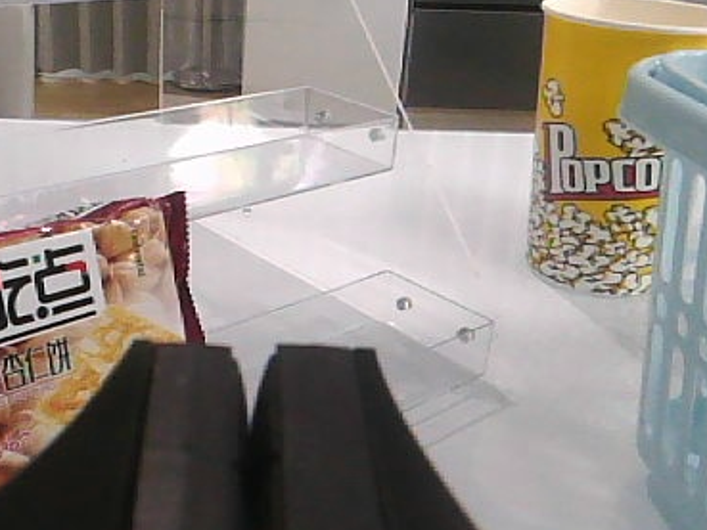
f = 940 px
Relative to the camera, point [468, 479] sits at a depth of 0.444 m.
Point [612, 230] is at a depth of 0.608 m.
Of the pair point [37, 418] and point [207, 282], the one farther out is point [207, 282].
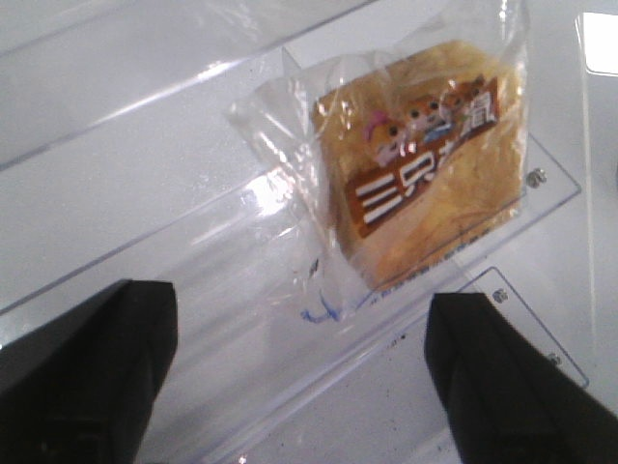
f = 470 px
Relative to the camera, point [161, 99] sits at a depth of 0.363 m.
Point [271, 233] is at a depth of 0.322 m.
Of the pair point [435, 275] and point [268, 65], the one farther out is point [268, 65].
